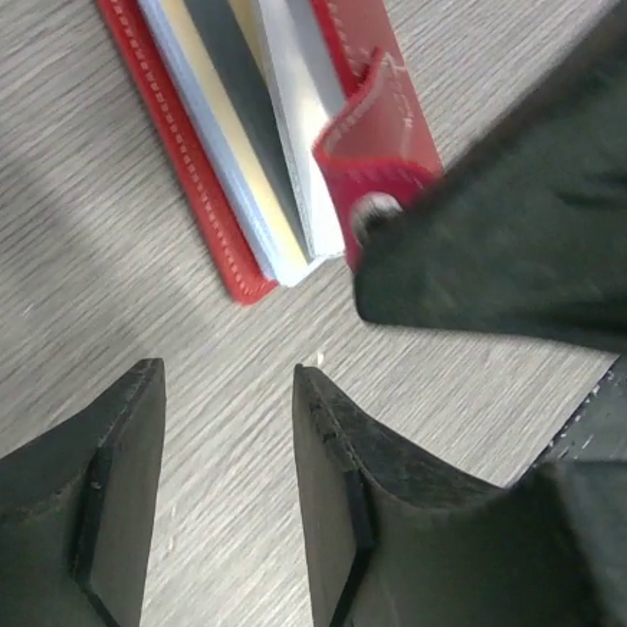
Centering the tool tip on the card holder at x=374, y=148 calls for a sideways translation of 3 cm right.
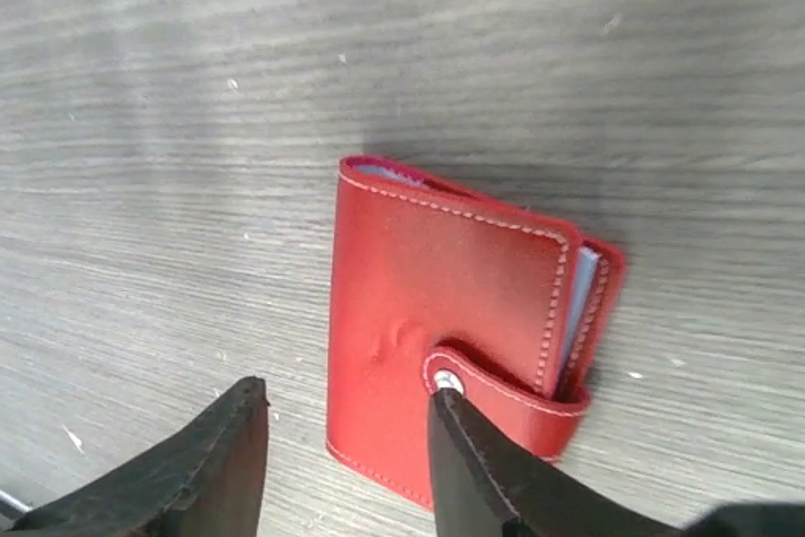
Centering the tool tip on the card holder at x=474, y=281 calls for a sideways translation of 3 cm right.
